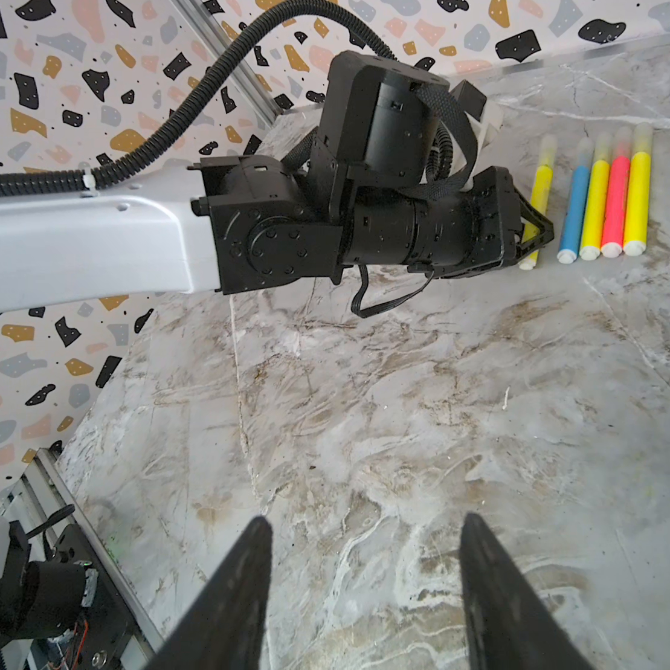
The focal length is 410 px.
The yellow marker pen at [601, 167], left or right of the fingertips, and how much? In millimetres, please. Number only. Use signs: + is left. -224
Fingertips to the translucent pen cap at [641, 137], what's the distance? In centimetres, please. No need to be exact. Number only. 42
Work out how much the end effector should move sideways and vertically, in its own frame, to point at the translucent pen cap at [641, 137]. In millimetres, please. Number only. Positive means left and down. [-258, -47]
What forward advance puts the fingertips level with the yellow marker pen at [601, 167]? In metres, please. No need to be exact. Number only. 0.33
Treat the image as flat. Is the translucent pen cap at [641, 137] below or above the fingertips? above
